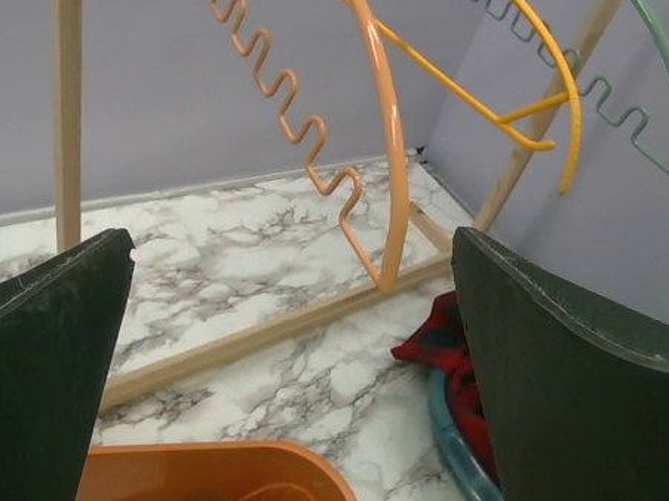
Relative to the gripper, is the orange tray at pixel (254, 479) on the left?
=> yes
Along the viewing direction, how far away is the orange tray? Round it.
=> about 19 in
